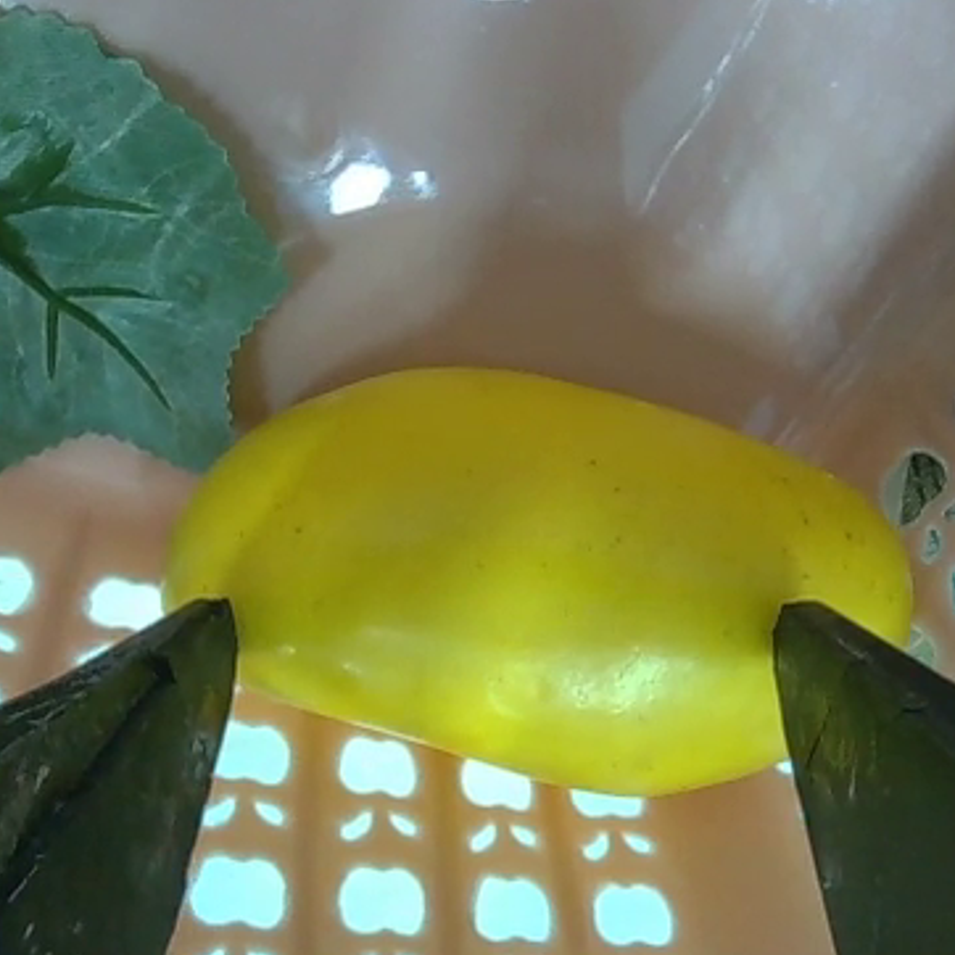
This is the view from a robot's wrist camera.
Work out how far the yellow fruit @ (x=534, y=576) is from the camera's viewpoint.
144 mm.
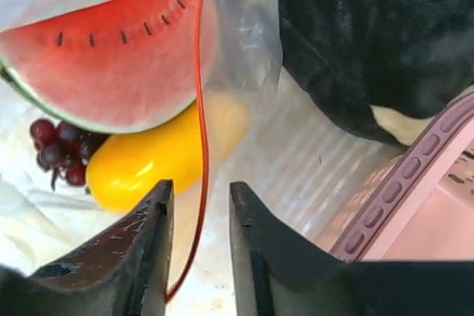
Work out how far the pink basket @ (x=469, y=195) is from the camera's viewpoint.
346 mm.
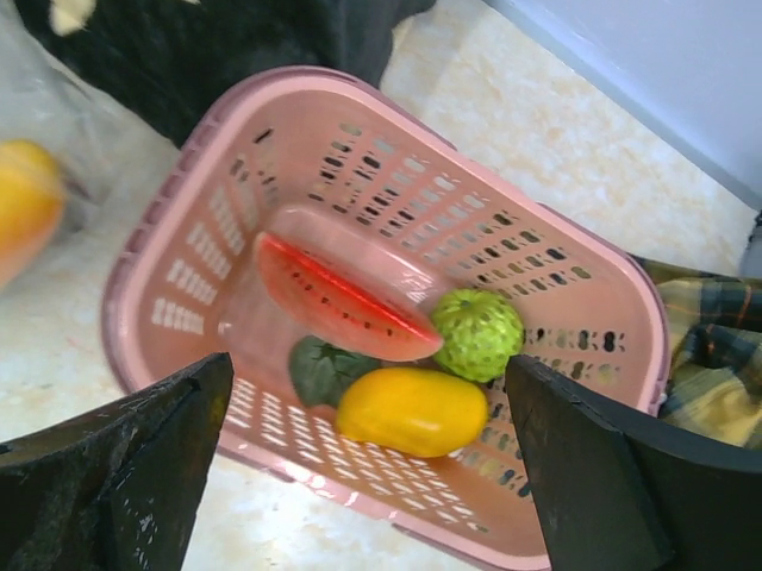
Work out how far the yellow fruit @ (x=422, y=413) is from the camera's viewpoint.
355 mm.
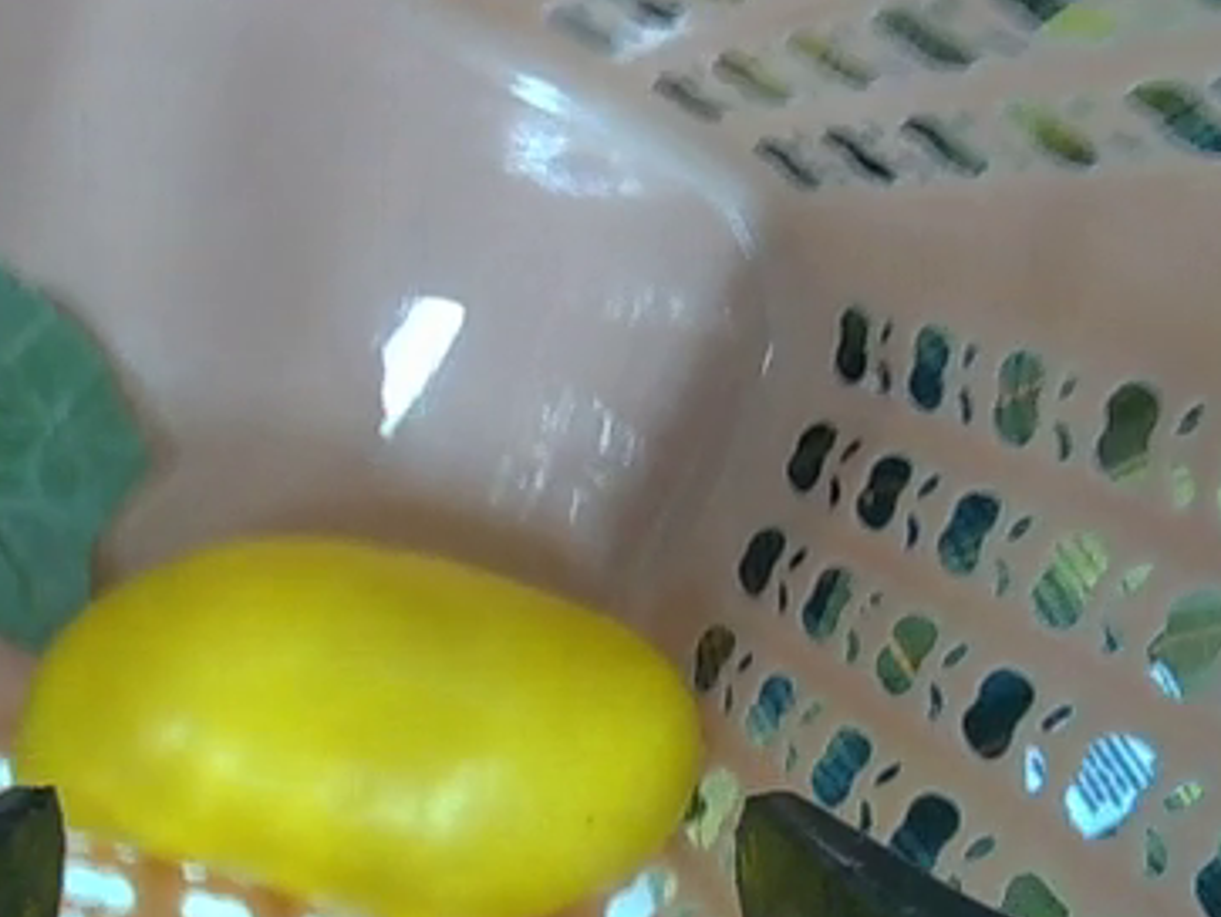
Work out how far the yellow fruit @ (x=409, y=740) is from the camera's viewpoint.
218 mm.
